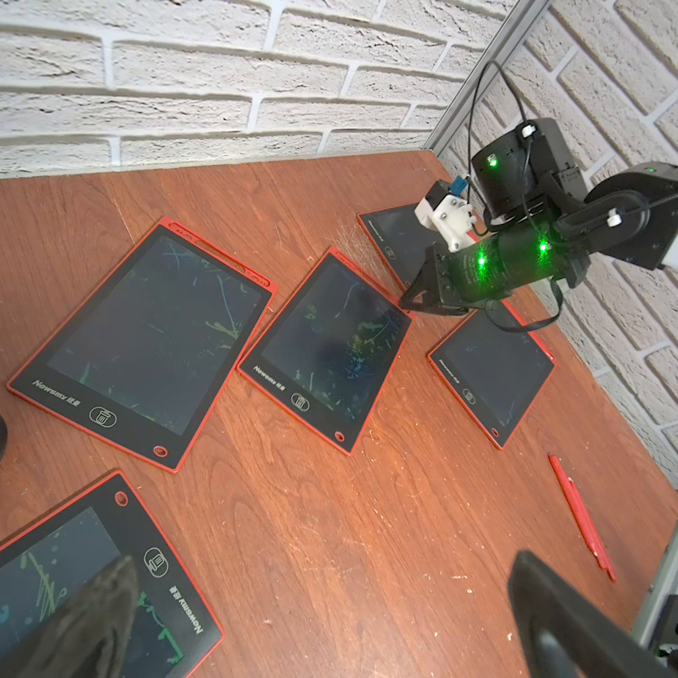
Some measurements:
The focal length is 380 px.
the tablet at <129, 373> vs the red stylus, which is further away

The red stylus.

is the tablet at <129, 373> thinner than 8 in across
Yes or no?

Yes.

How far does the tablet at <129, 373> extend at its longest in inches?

Around 8.6 in.

